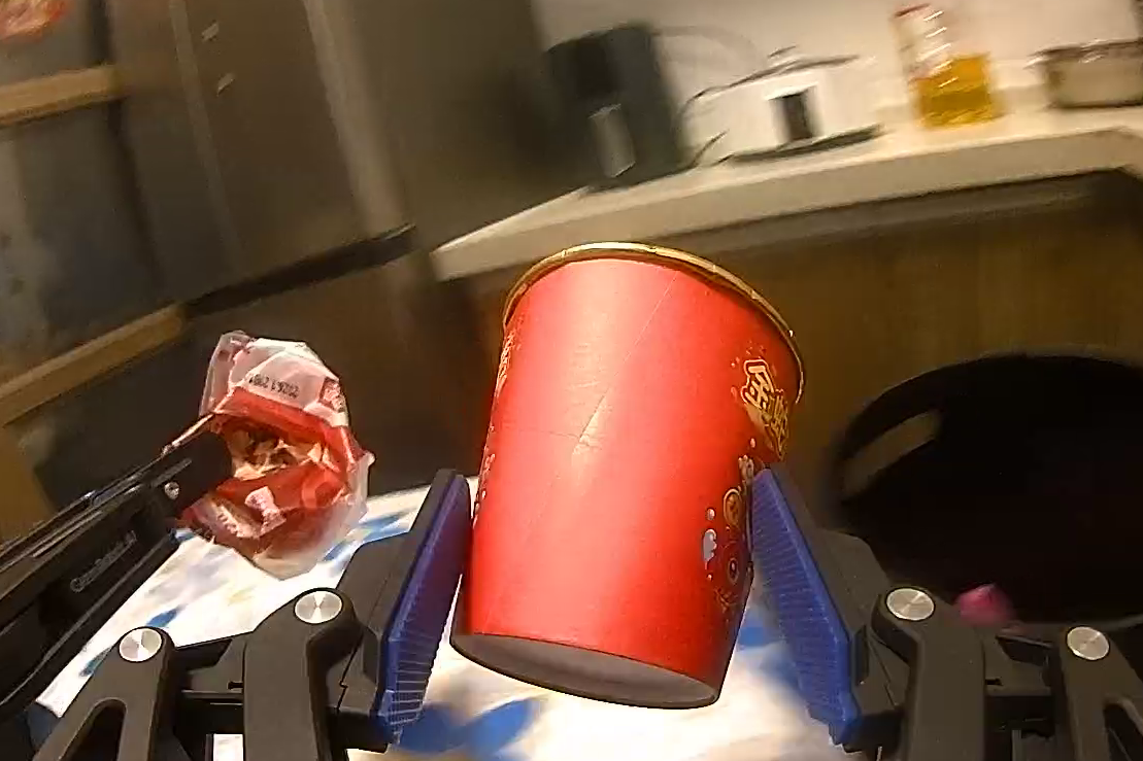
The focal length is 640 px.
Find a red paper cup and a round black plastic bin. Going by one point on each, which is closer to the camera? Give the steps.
Red paper cup: pixel (651, 382), depth ~ 11.3 cm
Round black plastic bin: pixel (1091, 489), depth ~ 29.4 cm
Compare the depths: 11.3 < 29.4
Answer: red paper cup
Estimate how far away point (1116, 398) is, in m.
0.277
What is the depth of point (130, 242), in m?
1.169
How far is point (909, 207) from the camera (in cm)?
70.2
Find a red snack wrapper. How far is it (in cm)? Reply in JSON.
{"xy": [296, 493], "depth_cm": 18.9}
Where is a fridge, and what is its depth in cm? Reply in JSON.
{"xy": [325, 33], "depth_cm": 78.3}
